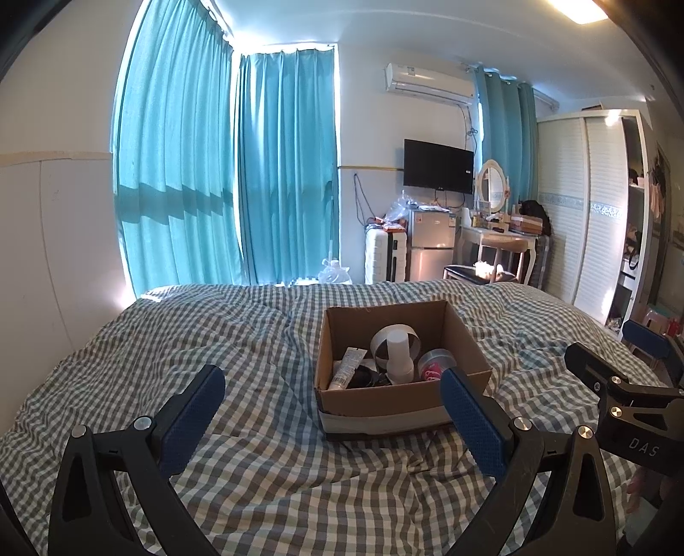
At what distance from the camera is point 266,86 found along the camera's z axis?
1.834 metres

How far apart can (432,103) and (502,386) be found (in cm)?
258.6

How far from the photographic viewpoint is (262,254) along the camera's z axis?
7.965ft

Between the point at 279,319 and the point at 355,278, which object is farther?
the point at 355,278

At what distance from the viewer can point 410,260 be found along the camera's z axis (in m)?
2.065

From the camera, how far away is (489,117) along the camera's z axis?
1.871 metres

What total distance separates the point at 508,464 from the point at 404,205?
224.1 cm

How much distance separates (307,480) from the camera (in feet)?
0.716

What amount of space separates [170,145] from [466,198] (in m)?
2.471

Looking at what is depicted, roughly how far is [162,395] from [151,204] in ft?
3.455

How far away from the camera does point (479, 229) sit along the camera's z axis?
197.7 centimetres

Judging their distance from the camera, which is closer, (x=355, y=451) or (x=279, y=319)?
(x=355, y=451)

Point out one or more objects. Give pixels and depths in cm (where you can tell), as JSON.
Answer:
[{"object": "open cardboard box", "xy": [464, 329], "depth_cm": 35.9}, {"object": "wardrobe", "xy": [590, 205]}, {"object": "suitcase", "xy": [383, 257], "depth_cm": 199.6}, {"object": "white tube", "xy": [349, 368], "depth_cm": 37.3}, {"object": "white bottle", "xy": [400, 355], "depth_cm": 37.2}, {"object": "checked bedspread", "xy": [240, 342], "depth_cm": 46.6}]

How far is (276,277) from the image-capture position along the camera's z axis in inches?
99.86

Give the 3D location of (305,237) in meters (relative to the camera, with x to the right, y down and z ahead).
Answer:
(-0.244, -0.525, 2.433)

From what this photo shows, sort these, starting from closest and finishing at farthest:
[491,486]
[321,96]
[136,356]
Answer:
[491,486] < [136,356] < [321,96]

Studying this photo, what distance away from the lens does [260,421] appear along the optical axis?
29.9cm

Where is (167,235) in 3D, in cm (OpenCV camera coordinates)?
(-80.2, -28.1, 108.4)
